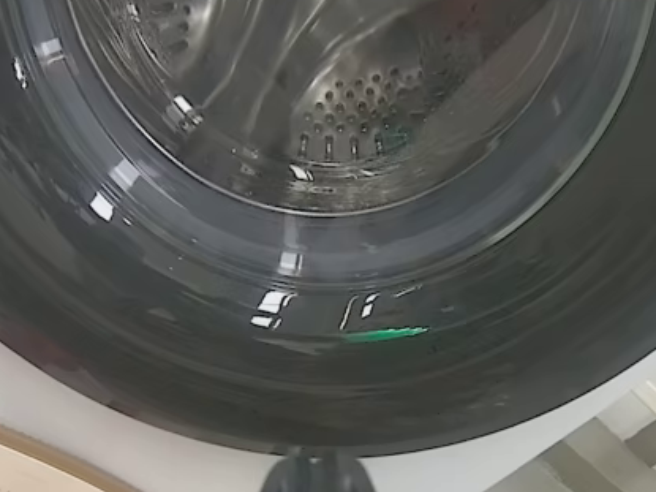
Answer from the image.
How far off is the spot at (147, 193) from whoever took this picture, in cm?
45.8 cm
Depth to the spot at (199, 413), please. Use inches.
17.7 in
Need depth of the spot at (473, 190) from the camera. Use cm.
44.1 cm
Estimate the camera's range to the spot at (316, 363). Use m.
0.446 m
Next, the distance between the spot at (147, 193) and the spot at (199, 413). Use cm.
13.3 cm
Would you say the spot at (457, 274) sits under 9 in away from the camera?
No
